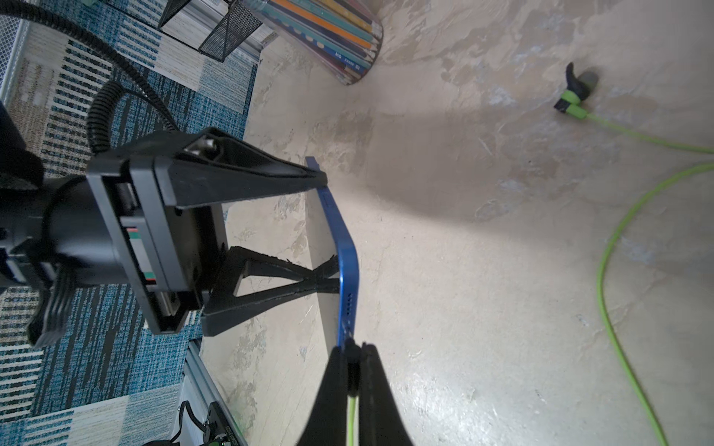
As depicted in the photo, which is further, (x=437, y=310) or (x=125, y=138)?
(x=125, y=138)

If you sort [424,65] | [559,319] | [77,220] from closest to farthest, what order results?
[77,220] → [559,319] → [424,65]

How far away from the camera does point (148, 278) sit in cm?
13.4

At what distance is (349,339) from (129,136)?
678 millimetres

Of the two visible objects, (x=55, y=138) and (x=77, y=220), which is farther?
(x=55, y=138)

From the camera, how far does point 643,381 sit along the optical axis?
0.137m

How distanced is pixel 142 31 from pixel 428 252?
722 mm

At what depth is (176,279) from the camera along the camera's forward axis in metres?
0.135

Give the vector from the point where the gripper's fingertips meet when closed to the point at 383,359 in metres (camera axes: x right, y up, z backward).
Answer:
(0.030, -0.078, -0.156)

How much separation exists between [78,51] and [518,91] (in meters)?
0.742

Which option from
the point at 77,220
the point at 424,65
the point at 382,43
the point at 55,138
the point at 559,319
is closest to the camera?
the point at 77,220

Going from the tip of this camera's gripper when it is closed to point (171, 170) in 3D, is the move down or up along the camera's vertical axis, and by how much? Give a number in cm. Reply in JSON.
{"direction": "up", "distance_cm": 7.2}

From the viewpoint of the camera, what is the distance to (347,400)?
6.9cm

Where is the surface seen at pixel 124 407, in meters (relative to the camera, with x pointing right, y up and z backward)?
(-0.527, -0.399, -0.574)

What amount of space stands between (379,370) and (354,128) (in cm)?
30.4

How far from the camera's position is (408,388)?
8.96 inches

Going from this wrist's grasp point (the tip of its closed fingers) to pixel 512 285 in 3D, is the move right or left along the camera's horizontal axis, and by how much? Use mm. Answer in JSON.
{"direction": "right", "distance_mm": 118}

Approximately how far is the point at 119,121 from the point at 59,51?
0.128 metres

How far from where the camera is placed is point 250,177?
0.131 meters

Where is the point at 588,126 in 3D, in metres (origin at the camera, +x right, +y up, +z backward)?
(0.160, 0.060, -0.170)

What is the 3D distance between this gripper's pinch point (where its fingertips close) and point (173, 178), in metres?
0.108

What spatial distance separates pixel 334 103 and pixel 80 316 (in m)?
0.644

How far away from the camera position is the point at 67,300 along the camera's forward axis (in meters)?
0.128

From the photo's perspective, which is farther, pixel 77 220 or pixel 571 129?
pixel 571 129

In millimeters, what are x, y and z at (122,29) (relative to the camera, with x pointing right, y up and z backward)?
(-471, 366, -510)

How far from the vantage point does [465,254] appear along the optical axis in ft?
0.697

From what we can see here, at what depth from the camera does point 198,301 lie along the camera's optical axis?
16.8 cm
